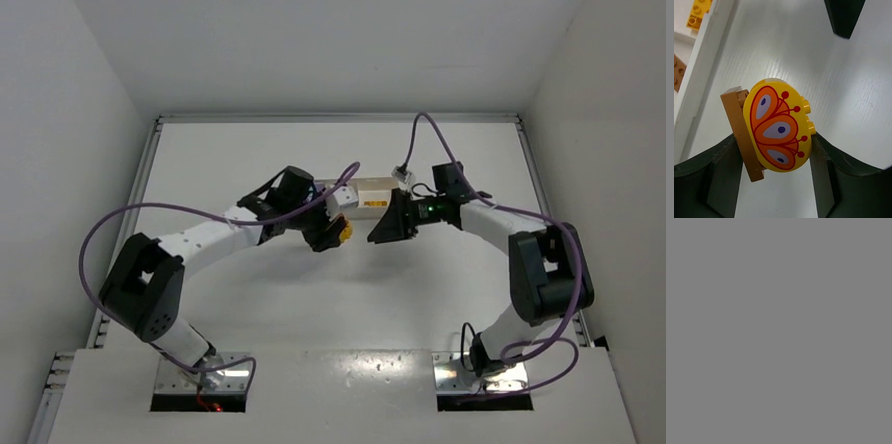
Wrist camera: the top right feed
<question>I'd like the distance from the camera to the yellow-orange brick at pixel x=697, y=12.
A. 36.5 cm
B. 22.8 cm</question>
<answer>B. 22.8 cm</answer>
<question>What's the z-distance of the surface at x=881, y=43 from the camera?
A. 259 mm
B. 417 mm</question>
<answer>A. 259 mm</answer>
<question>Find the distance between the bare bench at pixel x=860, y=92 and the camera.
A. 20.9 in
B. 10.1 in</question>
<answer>B. 10.1 in</answer>
